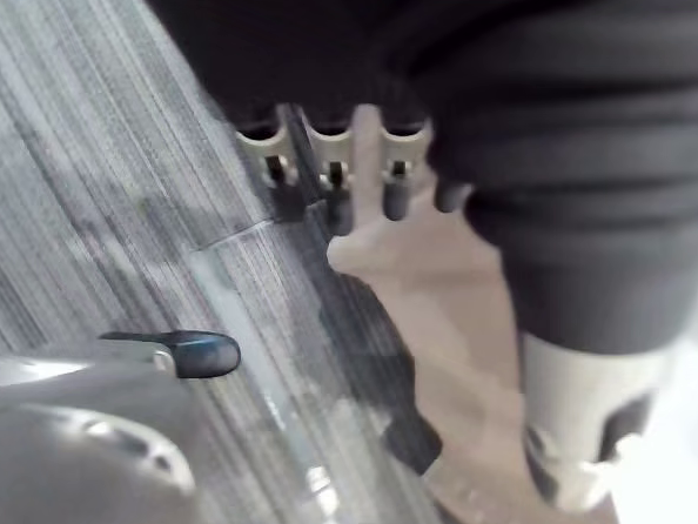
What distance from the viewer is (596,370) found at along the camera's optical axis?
6.1 cm

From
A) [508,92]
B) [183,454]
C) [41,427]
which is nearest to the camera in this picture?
[508,92]

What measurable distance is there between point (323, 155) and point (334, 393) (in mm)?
544

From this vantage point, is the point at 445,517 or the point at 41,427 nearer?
the point at 41,427

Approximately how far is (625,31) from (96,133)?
2.078 ft

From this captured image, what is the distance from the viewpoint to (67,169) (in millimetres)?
511

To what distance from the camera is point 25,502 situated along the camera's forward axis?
0.478ft

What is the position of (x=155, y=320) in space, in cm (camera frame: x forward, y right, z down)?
(53.7, -28.3, 8.6)

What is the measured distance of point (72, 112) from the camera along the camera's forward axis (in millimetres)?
514

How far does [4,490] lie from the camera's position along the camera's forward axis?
0.144 meters

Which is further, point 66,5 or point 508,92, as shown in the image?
point 66,5

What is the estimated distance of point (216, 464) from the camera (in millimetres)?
560

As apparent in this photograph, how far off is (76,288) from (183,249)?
0.143m

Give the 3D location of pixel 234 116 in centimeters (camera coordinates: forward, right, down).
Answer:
(10.6, -3.3, -4.2)

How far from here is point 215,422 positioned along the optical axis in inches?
22.00

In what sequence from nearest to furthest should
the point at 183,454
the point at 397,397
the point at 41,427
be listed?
the point at 41,427
the point at 183,454
the point at 397,397

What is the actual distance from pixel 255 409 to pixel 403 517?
0.358 m

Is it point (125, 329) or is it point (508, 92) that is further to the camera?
point (125, 329)

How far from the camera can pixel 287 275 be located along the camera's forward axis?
1.942 feet

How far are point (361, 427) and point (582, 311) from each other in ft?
2.086

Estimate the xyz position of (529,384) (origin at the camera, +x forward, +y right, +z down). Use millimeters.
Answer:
(73, 39, 26)

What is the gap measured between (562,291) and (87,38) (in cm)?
68.6

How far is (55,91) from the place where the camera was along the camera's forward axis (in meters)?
0.509
